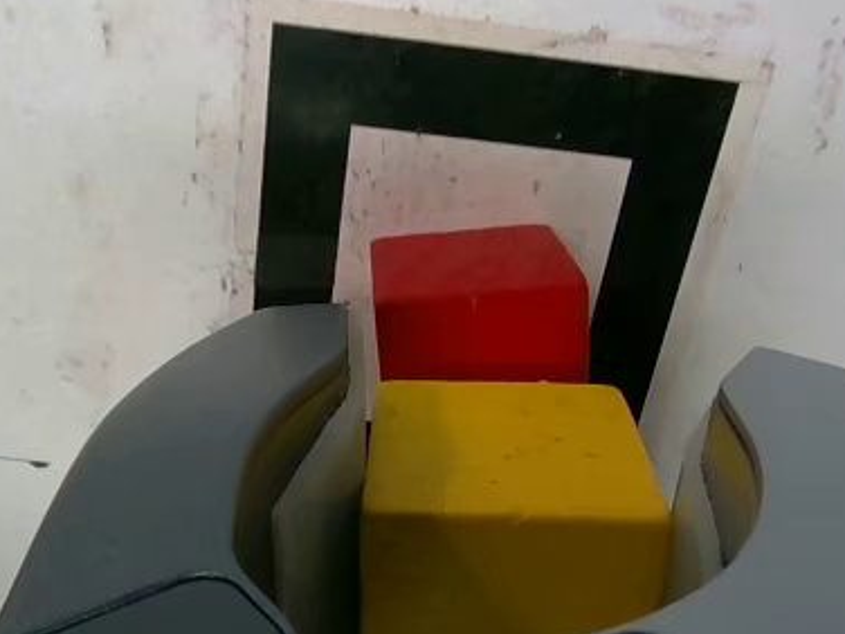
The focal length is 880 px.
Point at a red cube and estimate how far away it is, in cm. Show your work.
Position in the image: (475, 304)
Edge pixels: (374, 304), (589, 304)
Span in the image = 589 − 374 = 215 px
Actual span ≈ 4.0 cm
Depth = focal length × actual span / span in the image = 880 × 4.0 / 215 = 16.4 cm
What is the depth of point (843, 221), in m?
0.19
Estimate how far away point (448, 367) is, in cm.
16.5
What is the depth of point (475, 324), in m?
0.16
